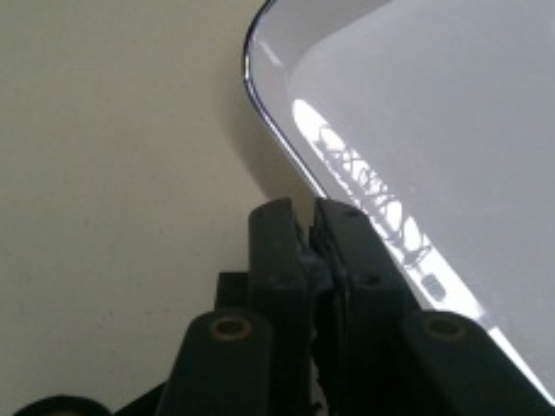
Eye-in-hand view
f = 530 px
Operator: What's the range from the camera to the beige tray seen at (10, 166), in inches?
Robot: I'd say 5.7 in.
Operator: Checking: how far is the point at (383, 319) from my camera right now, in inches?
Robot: It's roughly 2.9 in from the lens.
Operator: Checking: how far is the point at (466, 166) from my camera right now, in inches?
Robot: Roughly 5.1 in.
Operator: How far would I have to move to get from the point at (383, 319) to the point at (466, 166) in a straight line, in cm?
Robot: My estimate is 7.0 cm.
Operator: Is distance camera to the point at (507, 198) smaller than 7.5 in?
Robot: yep
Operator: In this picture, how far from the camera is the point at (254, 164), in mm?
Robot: About 137 mm.
